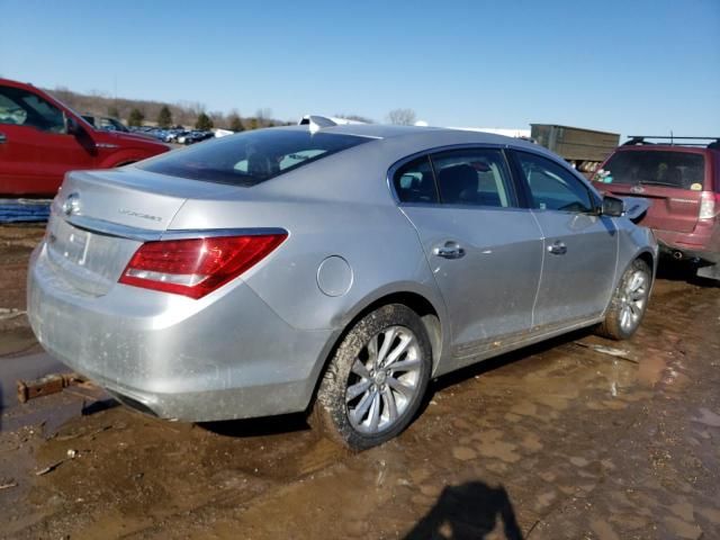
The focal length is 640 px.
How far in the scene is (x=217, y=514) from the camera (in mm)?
2666

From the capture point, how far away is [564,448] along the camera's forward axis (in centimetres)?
352

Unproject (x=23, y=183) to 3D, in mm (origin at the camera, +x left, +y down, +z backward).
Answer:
(4214, -1076, -8039)

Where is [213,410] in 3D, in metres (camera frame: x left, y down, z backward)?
(0.62, 0.59, -2.70)

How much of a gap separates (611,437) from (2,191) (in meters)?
7.54

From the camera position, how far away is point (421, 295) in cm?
330

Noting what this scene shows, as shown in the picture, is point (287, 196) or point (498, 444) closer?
point (287, 196)

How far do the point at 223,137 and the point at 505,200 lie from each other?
5.94 feet

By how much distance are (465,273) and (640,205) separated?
3.06m

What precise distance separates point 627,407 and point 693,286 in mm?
5233

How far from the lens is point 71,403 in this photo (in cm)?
361

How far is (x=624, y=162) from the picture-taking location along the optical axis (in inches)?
328

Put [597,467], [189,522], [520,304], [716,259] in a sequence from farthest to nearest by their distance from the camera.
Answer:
[716,259] → [520,304] → [597,467] → [189,522]

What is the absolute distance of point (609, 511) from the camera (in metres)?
2.92

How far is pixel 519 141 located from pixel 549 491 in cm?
235

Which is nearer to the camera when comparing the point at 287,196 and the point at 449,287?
the point at 287,196

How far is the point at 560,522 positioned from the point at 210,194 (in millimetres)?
2078

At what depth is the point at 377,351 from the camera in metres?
3.21

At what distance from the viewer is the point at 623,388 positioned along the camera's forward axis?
4504 mm

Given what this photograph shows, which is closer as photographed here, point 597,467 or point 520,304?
point 597,467

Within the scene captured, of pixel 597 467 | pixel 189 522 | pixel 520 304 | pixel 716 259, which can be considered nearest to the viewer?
pixel 189 522

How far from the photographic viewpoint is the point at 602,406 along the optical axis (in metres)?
4.16

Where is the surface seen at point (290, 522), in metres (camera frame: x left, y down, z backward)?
(0.29, 1.04, -2.65)
